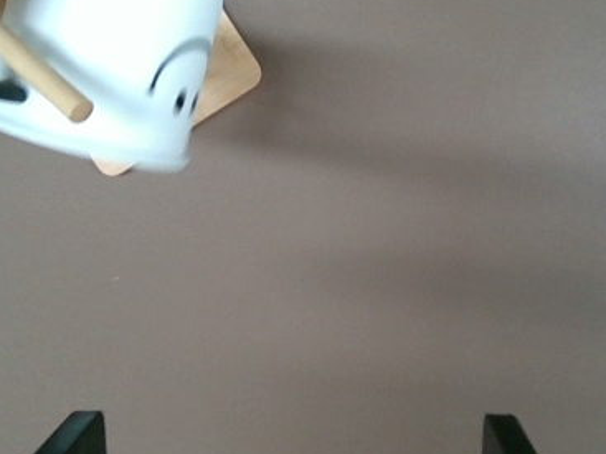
Along the viewing direction, how far away is pixel x=474, y=53?
(A) 1088 millimeters (B) 535 millimeters (C) 2209 millimeters (D) 264 millimeters

B

Along the viewing direction, how far away is pixel x=474, y=281?
(A) 235 millimeters (B) 366 millimeters (C) 885 millimeters (D) 569 millimeters

D

Along the viewing direction, how far away is pixel x=118, y=433?
(A) 1188 millimeters (B) 843 millimeters (C) 599 millimeters (D) 425 millimeters

C

Along the viewing direction, how far away is pixel x=436, y=392?
(A) 1046 millimeters (B) 587 millimeters

B

Along the viewing direction, how far away is pixel x=18, y=93?
(A) 165 millimeters (B) 248 millimeters (C) 73 millimeters (D) 110 millimeters

B

Along the viewing direction, how far away is pixel x=549, y=451?
(A) 182 millimeters (B) 100 millimeters (C) 596 millimeters (D) 329 millimeters

C

what depth is pixel x=217, y=142 at
(A) 1055 millimeters (B) 552 millimeters

B

How far is pixel x=549, y=451 from pixel x=18, y=93?
(A) 1018 millimeters (B) 553 millimeters

B

